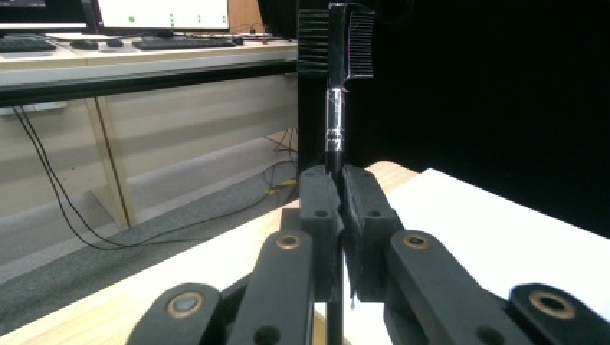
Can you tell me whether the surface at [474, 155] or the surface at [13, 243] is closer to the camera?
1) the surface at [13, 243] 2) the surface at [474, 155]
2
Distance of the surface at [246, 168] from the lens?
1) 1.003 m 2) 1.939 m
2
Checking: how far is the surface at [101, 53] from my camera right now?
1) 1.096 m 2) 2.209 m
1
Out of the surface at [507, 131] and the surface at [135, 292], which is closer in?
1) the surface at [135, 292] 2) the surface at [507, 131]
1
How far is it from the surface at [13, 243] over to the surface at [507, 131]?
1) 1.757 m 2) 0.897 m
1
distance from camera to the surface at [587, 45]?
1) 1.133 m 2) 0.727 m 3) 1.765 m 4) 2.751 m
2
